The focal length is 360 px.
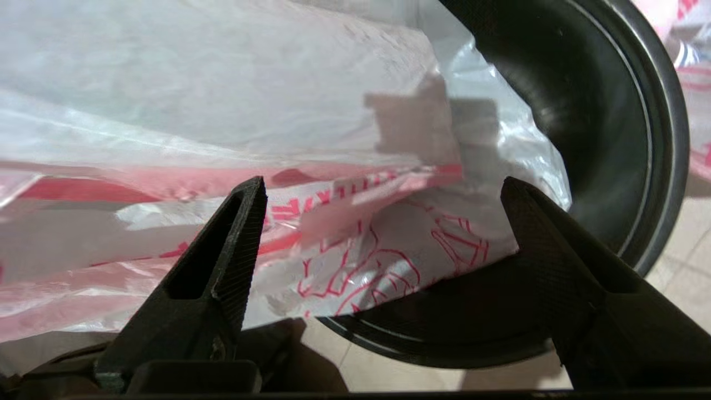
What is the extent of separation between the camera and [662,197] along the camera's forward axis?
0.218 m

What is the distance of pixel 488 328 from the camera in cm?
26.4

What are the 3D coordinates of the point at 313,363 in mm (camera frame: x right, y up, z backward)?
(-64, -240, -528)

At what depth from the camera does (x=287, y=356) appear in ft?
1.737

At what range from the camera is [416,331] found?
27.5 cm

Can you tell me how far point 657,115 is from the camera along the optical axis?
218 mm

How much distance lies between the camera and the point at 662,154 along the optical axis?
0.716 feet

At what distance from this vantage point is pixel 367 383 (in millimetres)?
510

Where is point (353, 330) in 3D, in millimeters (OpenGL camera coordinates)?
(-3, -99, -271)

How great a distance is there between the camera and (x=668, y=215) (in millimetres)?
217

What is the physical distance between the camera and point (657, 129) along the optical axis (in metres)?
0.219
